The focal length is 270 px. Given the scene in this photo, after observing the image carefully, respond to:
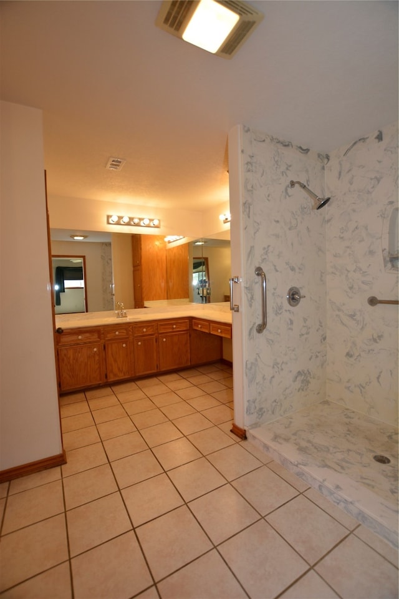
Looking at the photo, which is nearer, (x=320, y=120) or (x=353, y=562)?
(x=353, y=562)

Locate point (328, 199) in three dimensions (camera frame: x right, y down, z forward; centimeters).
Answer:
(100, -77, 206)

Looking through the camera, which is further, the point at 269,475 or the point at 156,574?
the point at 269,475

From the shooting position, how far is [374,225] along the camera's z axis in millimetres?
2230

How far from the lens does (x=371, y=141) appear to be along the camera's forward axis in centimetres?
220

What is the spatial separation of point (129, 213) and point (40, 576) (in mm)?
3728

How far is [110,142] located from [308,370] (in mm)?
2646

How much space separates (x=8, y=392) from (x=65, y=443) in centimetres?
73

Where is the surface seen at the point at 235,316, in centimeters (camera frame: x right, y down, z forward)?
(29, 13, 217)

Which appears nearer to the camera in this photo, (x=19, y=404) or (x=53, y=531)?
(x=53, y=531)

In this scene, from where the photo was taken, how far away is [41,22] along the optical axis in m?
1.20

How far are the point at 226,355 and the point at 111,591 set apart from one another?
3.12 metres

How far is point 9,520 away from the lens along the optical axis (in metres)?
1.48

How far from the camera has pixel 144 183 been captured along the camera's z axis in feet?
10.2

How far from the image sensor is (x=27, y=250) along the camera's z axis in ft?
5.86

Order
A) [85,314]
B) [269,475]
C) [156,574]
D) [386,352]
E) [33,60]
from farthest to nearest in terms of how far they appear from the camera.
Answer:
1. [85,314]
2. [386,352]
3. [269,475]
4. [33,60]
5. [156,574]

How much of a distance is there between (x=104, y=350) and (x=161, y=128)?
8.11 feet

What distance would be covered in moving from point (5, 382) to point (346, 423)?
8.48 ft

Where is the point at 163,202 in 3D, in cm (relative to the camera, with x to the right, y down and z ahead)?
(-52, -141, 389)

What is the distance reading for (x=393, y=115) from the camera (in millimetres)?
1965

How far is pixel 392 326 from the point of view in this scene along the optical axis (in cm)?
217

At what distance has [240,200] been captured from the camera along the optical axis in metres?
2.04

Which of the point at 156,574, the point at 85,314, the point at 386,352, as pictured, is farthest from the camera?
the point at 85,314
